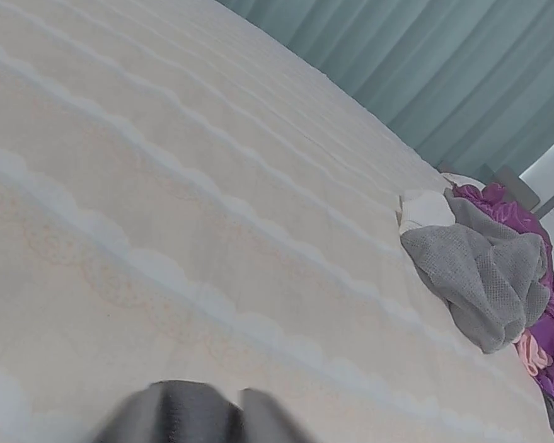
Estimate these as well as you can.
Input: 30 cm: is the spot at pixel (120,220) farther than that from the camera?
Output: Nope.
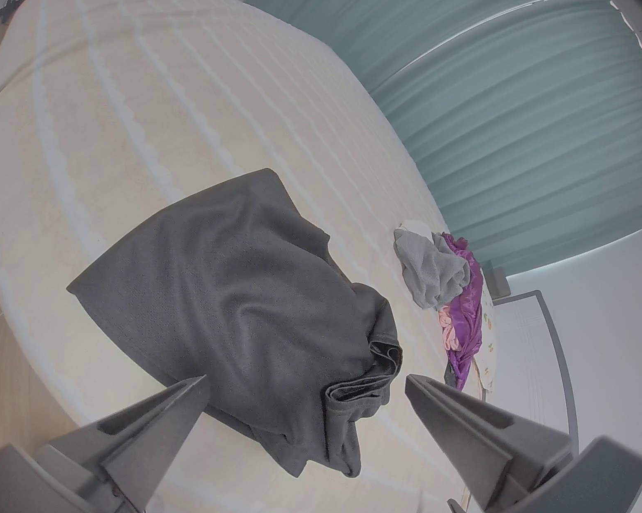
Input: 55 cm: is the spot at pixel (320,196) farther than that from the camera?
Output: Nope.
